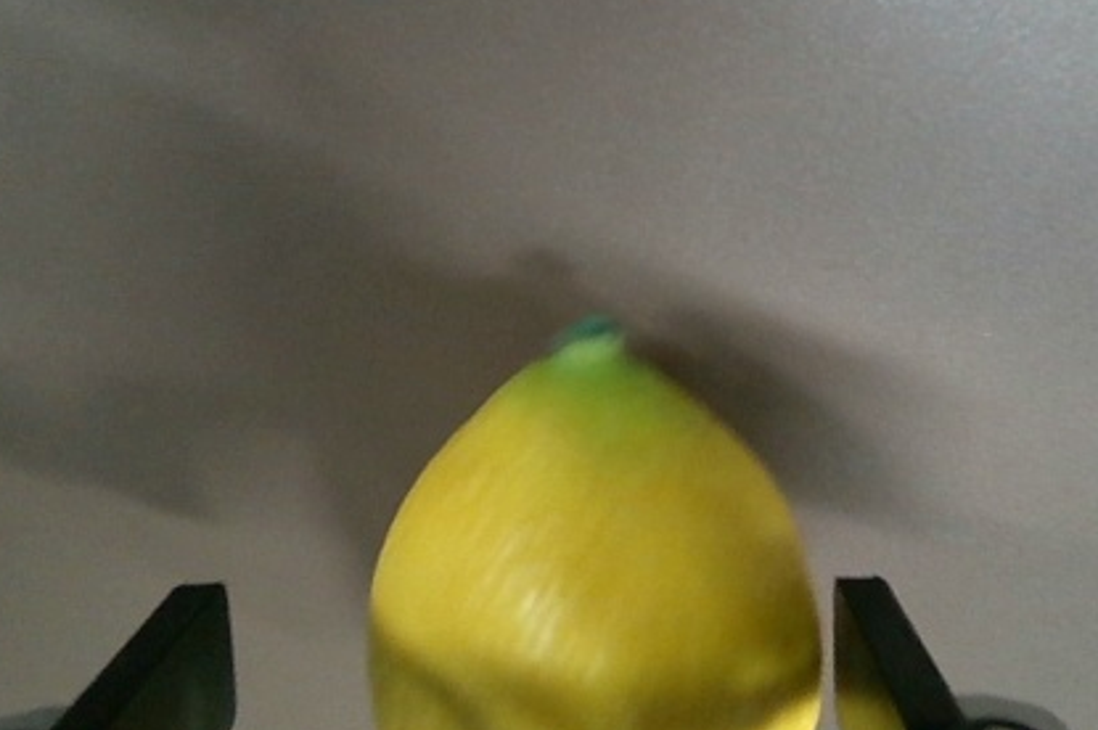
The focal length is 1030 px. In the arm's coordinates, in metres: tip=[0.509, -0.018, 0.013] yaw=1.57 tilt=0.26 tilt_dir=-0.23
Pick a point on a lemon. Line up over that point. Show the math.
Lemon: at (599, 614)
Spot straight below the gripper: (534, 593)
Error right in the image ≈ 0.012 m
Error up in the image ≈ 0.025 m (measured parallel to the ground, though from here the point appears below the landing spot)
Image right, in the arm's axes = (cos(yaw), sin(yaw)) = (cos(1.57), sin(1.57)) = (0.001, 1.000)
Image up, in the arm's axes = (-sin(yaw), cos(yaw)) = (-1.000, 0.001)
Move = error right × image right + error up × image up = 0.012 × (0.001, 1.000) + 0.025 × (-1.000, 0.001) = (-0.025, 0.012) m
Goal = tip + move = (0.509, -0.018) + (-0.025, 0.012) = (0.484, -0.006) m
Length of the move = √((-0.025)² + 0.012²) = 0.028 m
Lined up before the move (within 0.02 m)? 0.028 ≥ 0.02, so no
